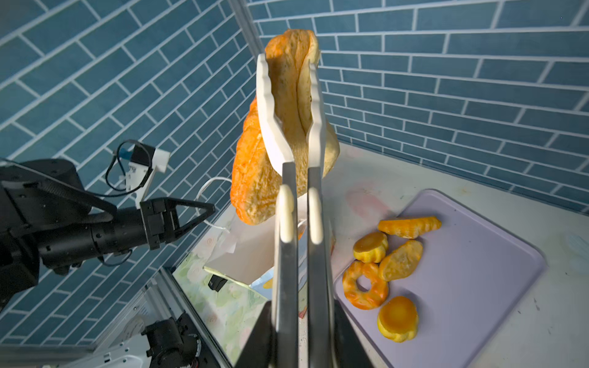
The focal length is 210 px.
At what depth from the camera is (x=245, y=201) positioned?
155 mm

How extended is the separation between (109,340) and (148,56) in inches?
31.69

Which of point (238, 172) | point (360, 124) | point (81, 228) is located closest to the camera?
point (238, 172)

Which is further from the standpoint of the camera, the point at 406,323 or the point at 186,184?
the point at 186,184

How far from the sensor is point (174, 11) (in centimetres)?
51.9

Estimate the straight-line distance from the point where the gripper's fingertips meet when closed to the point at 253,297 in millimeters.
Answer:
557

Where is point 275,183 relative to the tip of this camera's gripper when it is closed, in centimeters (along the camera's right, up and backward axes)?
(-1.6, 5.6, -6.1)

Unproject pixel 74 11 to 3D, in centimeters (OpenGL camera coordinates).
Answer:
(-44.0, 33.2, -40.7)

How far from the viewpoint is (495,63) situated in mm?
370

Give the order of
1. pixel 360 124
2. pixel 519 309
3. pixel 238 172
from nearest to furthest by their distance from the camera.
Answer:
pixel 238 172 < pixel 519 309 < pixel 360 124

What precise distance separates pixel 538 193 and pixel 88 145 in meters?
1.059

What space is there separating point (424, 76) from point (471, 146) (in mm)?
202

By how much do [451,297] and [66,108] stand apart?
90.7 centimetres

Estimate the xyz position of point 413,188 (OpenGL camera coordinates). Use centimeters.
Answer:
(33.0, 1.2, -60.0)

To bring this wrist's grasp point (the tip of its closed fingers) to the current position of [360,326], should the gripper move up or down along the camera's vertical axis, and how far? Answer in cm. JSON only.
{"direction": "down", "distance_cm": 23.3}

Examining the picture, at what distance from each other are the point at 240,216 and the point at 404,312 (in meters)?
0.425

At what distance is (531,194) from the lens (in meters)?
0.498

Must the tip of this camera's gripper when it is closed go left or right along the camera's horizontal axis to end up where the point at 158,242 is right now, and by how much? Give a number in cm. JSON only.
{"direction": "left", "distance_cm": 19.6}

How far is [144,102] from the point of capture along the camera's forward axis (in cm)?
53.4

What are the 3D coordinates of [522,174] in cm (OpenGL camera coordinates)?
(51.4, 4.1, -47.6)

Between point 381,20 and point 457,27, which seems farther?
point 381,20

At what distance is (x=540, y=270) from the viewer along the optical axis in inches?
16.72

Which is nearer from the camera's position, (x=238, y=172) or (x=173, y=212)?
(x=238, y=172)

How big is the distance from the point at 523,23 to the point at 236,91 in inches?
27.13

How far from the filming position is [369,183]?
65.8cm

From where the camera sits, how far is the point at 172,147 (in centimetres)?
62.4

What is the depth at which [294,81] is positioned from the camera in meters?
0.148
